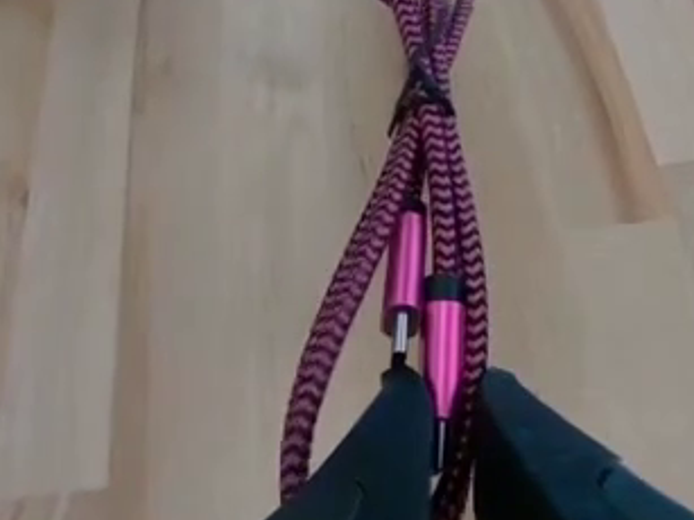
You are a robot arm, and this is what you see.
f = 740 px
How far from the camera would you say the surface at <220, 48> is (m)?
0.37 m
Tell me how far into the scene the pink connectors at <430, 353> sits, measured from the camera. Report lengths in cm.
11 cm
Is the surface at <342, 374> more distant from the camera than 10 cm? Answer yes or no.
yes
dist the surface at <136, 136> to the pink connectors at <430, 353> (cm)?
27 cm
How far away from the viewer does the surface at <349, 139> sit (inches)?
13 in
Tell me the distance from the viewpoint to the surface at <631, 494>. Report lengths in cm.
7 cm
